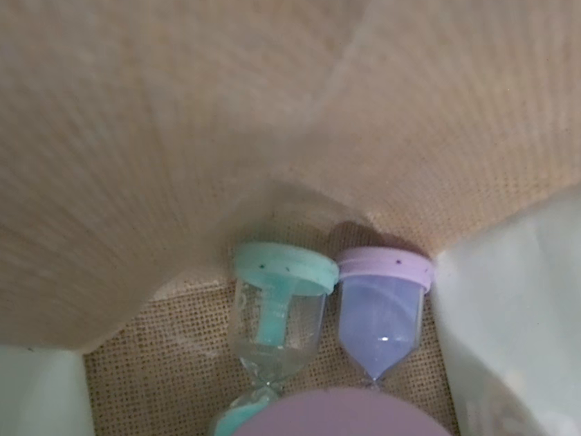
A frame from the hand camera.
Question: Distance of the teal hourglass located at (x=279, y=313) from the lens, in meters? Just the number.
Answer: 0.18

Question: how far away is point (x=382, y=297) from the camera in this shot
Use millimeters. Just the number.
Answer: 184

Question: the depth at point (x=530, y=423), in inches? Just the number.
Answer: 6

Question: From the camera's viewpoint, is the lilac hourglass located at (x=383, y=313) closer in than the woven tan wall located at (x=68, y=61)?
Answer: No.

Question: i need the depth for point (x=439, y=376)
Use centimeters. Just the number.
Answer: 21

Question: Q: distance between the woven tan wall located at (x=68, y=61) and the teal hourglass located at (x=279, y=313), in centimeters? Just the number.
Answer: 14

